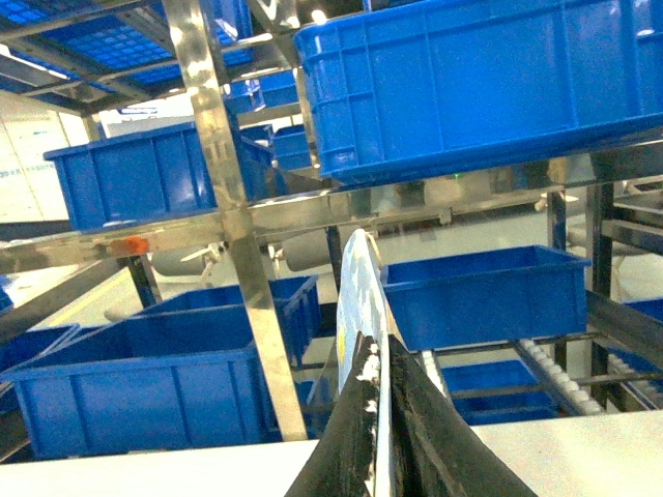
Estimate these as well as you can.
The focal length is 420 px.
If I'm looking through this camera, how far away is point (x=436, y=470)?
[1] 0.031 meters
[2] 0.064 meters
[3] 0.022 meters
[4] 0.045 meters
[2]
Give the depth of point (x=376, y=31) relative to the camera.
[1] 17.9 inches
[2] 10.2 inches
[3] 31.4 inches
[1]
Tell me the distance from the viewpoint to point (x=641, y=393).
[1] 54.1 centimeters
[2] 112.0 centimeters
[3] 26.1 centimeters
[2]
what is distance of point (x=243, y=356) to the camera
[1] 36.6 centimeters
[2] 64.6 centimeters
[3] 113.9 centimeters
[2]
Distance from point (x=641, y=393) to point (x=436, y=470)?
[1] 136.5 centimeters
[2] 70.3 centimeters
[1]
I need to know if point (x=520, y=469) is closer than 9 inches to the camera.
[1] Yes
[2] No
[2]
